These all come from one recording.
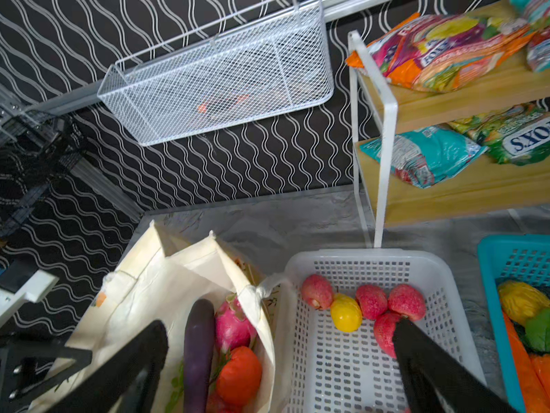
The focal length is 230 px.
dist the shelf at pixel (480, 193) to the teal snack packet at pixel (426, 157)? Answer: Just about 3.4 inches.
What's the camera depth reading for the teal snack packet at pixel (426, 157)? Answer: Close to 14.6 inches.
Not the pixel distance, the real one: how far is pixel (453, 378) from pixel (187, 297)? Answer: roughly 17.2 inches
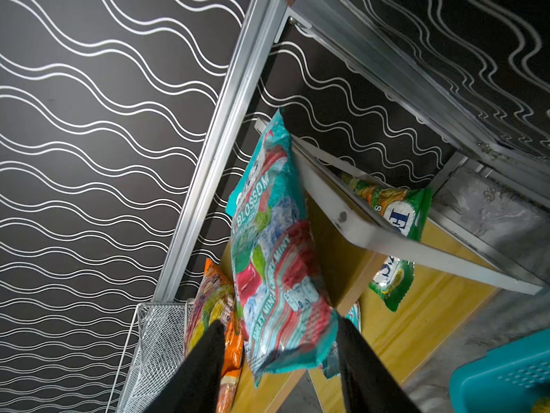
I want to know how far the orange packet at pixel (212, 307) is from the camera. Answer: That's 9.2 inches.
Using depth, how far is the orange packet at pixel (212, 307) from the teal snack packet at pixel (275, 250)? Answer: About 5.4 inches apart.
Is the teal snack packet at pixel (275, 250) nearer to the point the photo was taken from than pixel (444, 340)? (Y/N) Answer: Y
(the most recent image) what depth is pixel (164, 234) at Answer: Roughly 14.8 inches.
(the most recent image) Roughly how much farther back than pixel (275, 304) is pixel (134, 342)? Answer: 15.3 inches more distance.
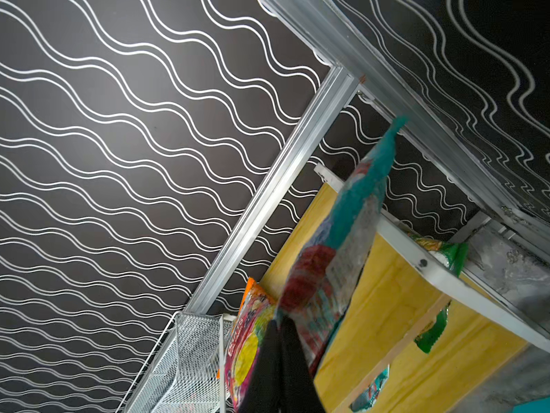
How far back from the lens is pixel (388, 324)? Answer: Around 6.9 inches.
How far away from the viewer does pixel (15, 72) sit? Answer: About 9.8 inches.
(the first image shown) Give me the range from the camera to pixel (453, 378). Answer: 2.6 inches, roughly.
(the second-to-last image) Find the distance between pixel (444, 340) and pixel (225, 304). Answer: Around 8.7 inches, point to point.
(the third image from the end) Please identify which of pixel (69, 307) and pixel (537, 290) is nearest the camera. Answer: Pixel (537, 290) is nearer the lens.
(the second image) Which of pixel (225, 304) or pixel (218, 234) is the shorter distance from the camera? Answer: It looks like pixel (225, 304) is nearer.
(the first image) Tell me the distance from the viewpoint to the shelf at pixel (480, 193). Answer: 13.1 inches, roughly.
